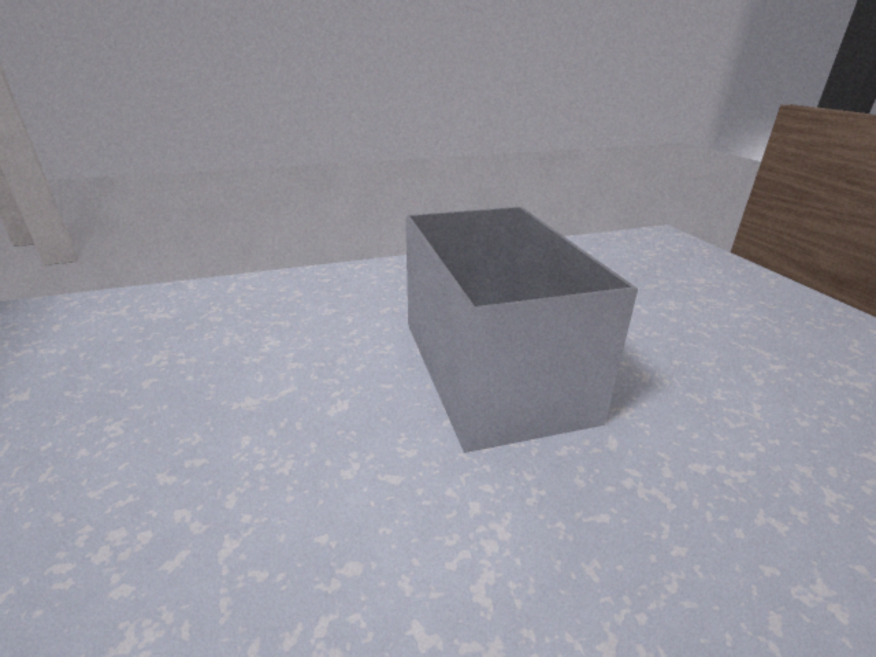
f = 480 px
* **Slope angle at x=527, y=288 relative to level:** 90 degrees
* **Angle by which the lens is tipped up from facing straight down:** 59 degrees
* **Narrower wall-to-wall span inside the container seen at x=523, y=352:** 9.0 centimeters
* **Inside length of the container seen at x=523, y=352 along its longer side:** 14.9 centimeters
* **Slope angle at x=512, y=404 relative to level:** 90 degrees
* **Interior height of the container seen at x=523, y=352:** 9.5 centimeters
